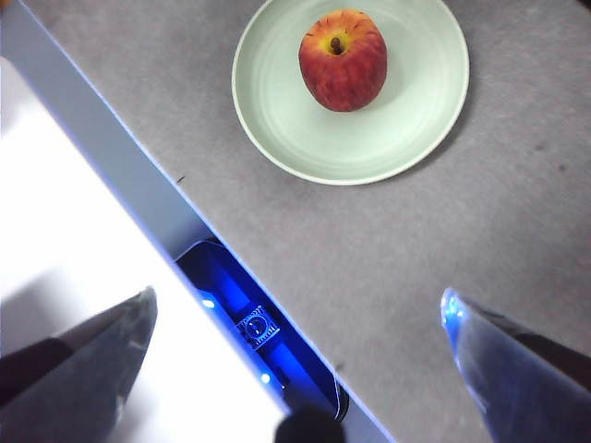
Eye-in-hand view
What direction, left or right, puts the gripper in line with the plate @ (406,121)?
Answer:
For alignment with the plate, the direction of travel is right.
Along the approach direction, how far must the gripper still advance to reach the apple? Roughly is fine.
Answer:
Along the gripper's pointing direction, the apple lies ahead of the fingertips by 0.22 m.
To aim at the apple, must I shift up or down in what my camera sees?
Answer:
In the gripper's camera frame, the direction toward the apple is up.
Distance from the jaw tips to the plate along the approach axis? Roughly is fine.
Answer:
Looking down the gripper's axis, the fingertips are behind the plate by 0.26 m.
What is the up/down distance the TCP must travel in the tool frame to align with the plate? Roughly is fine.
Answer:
According to the wrist camera, the plate sits relative to the claw's center line at 0.02 m up.
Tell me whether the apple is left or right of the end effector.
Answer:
To grasp the apple, the jaws have to slide right.
